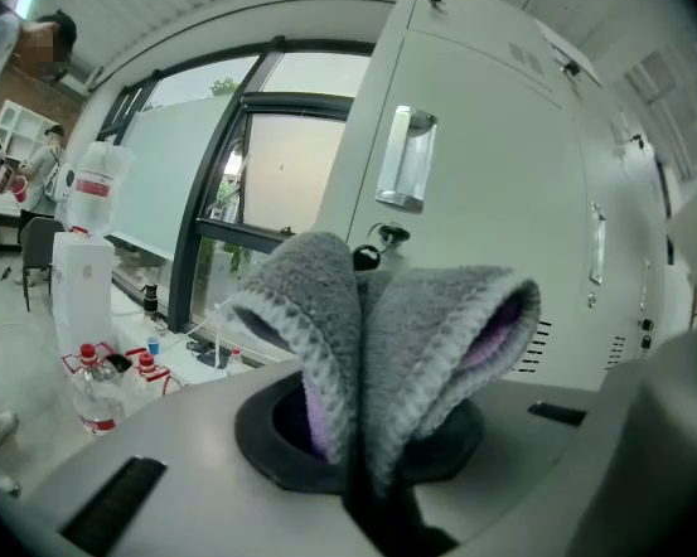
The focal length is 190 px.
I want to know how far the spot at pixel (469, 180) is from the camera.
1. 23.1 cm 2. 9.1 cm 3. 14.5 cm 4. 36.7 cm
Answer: 3
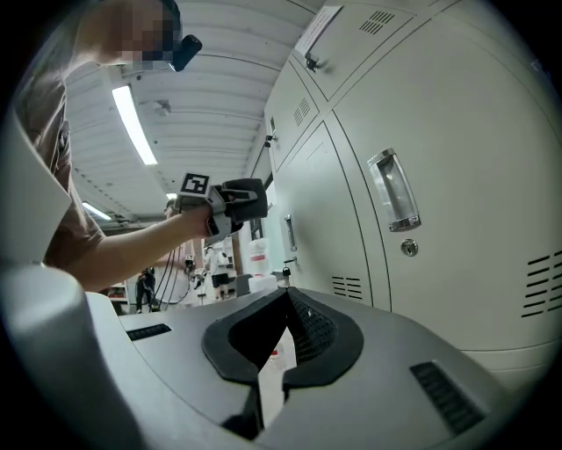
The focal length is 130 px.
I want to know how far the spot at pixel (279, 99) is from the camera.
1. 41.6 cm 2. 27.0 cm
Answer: 1
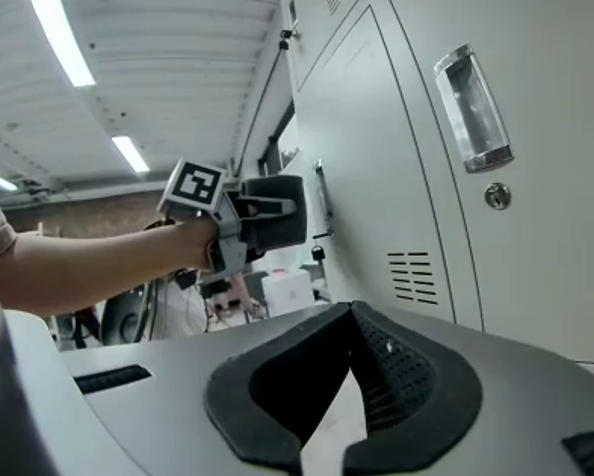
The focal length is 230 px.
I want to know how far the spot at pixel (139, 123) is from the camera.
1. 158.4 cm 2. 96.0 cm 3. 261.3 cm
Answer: 3
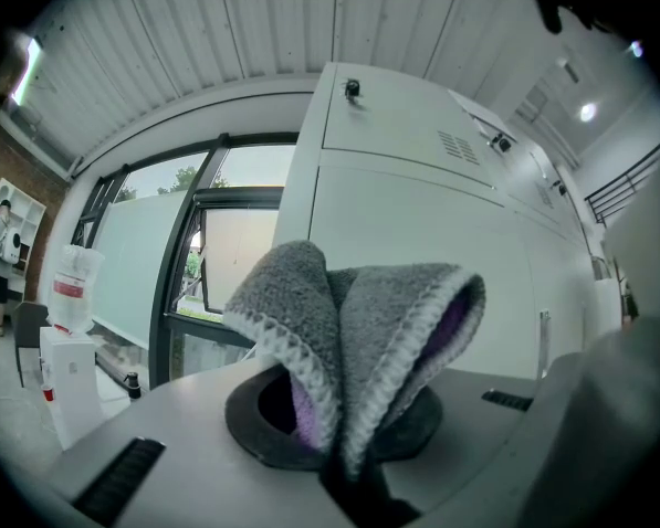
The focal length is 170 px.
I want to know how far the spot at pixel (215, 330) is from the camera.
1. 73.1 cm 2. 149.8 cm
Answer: 1
